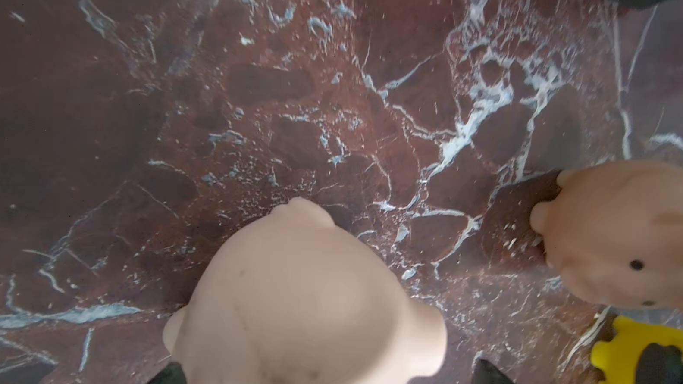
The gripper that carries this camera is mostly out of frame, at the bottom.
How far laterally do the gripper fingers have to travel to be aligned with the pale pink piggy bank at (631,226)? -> right 216 mm
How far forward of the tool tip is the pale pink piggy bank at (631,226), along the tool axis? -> 115 mm
